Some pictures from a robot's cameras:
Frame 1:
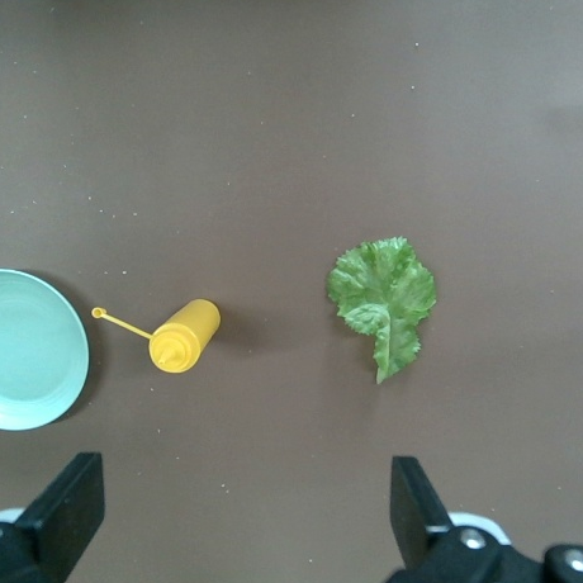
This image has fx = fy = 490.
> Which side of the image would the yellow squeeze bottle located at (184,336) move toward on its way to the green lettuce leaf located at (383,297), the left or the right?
right
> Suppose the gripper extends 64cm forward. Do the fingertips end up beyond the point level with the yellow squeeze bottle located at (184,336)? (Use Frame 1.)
yes
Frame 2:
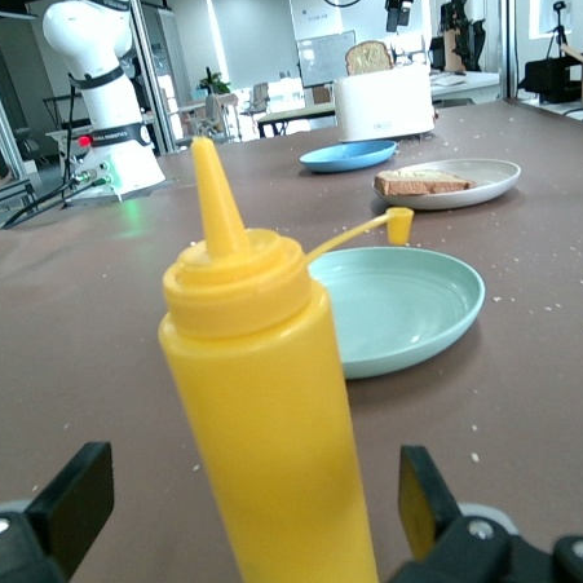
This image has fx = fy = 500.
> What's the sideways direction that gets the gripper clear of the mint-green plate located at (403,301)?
left
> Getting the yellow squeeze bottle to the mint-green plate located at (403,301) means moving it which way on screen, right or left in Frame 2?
right
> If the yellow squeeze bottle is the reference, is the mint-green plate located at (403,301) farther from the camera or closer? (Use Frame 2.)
farther
